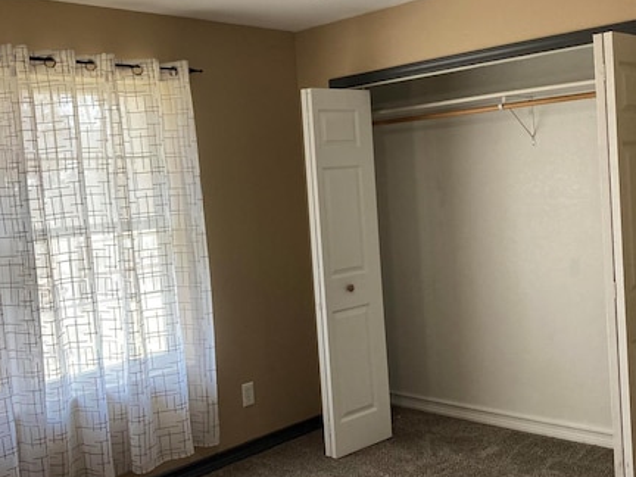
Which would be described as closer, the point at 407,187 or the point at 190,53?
the point at 190,53

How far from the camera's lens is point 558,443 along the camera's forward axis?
4222 millimetres

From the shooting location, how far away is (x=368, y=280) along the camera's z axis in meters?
4.31

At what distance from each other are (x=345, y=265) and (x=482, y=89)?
51.1 inches

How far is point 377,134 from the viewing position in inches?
198

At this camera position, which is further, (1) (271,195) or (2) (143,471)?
(1) (271,195)

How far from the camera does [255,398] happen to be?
4.46 meters

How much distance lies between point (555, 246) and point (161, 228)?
2129mm

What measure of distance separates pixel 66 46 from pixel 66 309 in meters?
1.22

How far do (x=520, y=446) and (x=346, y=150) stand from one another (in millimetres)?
1834

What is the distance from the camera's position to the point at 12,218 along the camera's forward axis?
3281mm

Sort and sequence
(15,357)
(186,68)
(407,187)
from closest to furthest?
(15,357) → (186,68) → (407,187)

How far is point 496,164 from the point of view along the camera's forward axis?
4481 mm

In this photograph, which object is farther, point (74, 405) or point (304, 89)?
point (304, 89)

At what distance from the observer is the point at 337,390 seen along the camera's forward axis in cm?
412

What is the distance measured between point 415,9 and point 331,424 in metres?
2.21

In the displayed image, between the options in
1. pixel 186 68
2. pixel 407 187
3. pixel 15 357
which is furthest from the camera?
pixel 407 187

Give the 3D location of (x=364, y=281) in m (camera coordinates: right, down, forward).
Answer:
(0.25, 0.24, 4.29)

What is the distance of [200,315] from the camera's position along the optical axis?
13.1 feet

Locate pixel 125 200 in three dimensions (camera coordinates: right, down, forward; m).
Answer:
(-0.90, -0.18, 3.67)

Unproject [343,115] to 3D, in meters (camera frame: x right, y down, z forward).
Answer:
(0.14, -0.65, 4.16)

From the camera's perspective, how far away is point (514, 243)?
14.7 ft

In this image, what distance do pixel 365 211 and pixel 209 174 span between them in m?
0.87
